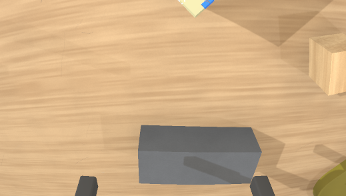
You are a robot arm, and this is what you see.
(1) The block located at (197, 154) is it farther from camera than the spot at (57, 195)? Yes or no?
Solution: No
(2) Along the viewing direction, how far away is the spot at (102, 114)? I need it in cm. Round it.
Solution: 19 centimeters
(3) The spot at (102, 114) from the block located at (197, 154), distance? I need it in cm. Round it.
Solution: 8 centimeters
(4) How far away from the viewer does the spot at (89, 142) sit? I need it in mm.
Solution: 204 millimeters
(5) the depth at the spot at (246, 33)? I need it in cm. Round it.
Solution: 16 centimeters
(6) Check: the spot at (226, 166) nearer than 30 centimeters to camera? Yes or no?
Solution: Yes
